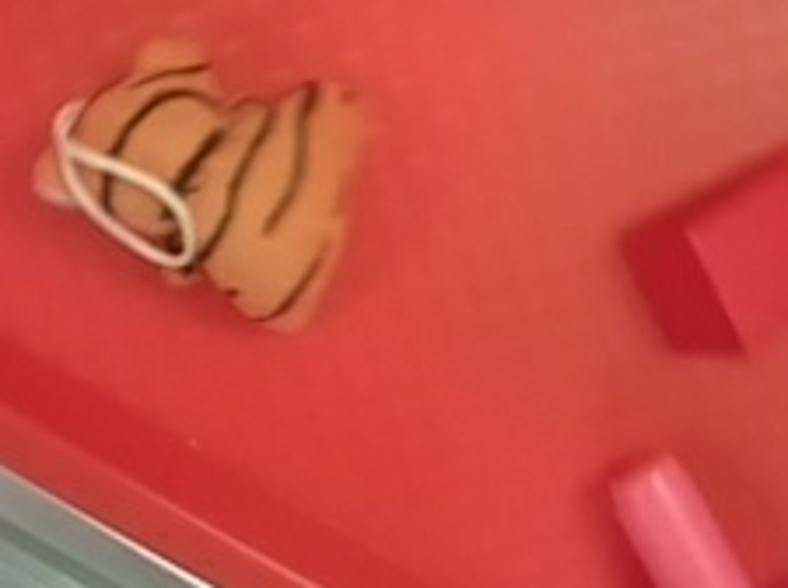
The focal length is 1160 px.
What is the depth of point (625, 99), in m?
0.251
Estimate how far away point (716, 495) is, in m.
0.253
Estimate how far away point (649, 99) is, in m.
0.252
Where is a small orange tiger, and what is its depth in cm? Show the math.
Position in the image: (229, 190)
Endpoints: (89, 100), (343, 226)
Size in the image = sqrt((343 - 89)^2 + (226 - 100)^2) = 284 px
Physical size ≈ 5.2 cm
Distance from the camera = focal length * physical size / size in the image = 1160 * 5.2 / 284 = 21.2 cm
